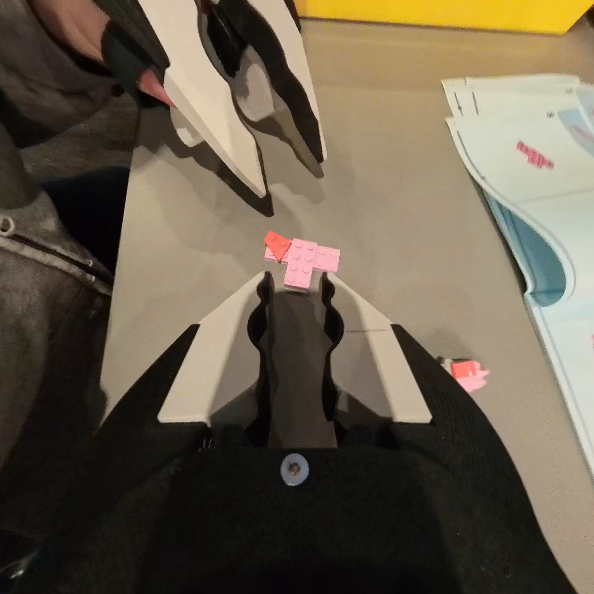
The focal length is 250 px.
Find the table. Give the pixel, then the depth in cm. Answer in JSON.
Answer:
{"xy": [402, 225], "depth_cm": 17.8}

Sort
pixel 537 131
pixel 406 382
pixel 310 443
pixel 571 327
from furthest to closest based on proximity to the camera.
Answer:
pixel 537 131 > pixel 571 327 > pixel 310 443 > pixel 406 382

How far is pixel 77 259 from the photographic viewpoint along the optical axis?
152 millimetres

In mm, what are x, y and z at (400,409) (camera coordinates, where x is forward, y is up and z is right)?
(65, -30, 27)

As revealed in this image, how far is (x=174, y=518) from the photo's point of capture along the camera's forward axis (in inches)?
1.73

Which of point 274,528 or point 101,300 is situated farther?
point 101,300

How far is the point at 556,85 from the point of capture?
22.2 cm

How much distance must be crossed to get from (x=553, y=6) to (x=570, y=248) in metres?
0.245

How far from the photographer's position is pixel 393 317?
16.0cm

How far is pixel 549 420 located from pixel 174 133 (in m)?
0.314

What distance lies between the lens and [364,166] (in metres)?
0.189

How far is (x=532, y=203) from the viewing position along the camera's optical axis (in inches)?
6.62

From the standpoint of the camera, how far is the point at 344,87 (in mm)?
207

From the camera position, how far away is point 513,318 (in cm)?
16.5

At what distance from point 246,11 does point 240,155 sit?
0.070 metres

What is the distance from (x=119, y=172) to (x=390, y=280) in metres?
0.336

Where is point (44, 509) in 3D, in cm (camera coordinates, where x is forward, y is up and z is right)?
(13.4, -11.4, -13.6)

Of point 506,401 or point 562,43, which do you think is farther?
point 562,43
